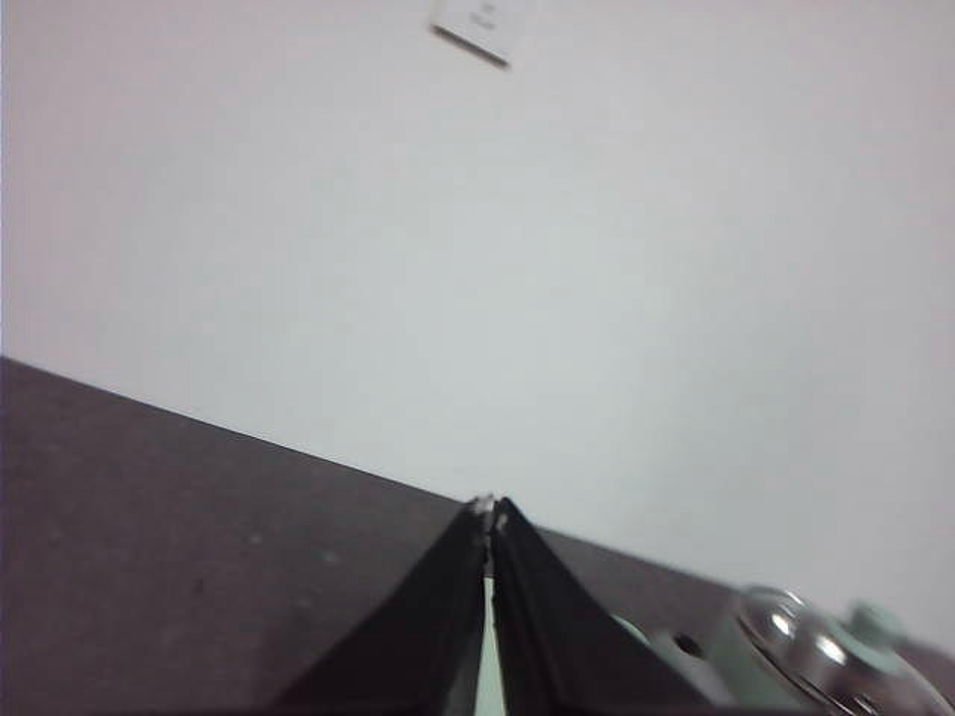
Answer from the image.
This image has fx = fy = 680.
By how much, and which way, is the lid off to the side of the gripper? 223 millimetres to the right
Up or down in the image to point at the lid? down
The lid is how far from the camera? 429 millimetres
